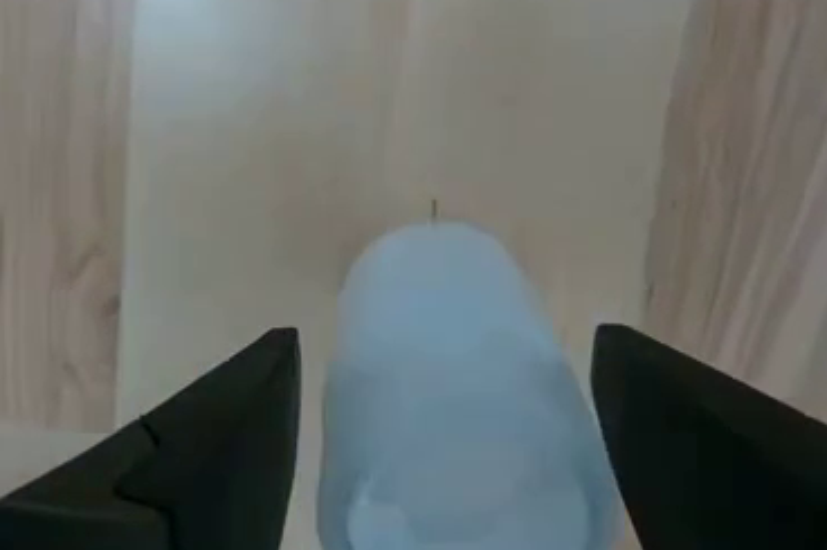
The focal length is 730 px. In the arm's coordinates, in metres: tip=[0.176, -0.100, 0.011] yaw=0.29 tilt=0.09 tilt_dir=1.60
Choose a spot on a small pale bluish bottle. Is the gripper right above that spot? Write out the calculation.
Small pale bluish bottle: at (457, 427)
Going straight down, the gripper lands at: (447, 361)
Gap right in the image ≈ -0.001 m
Gap up in the image ≈ 0.002 m
Image right, in the arm's axes = (cos(yaw), sin(yaw)) = (cos(0.29), sin(0.29)) = (0.958, 0.286)
Image up, in the arm's axes = (-sin(yaw), cos(yaw)) = (-0.286, 0.958)
Move = gap right * image right + gap up * image up = -0.001 * (0.958, 0.286) + 0.002 * (-0.286, 0.958) = (-0.002, 0.002) m
New position = tip + move = (0.176, -0.100) + (-0.002, 0.002) = (0.174, -0.098) m
Distance to move = sqrt((-0.002)^2 + 0.002^2) = 0.003 m
Lined up (within 0.02 m)? 0.003 < 0.02, so yes
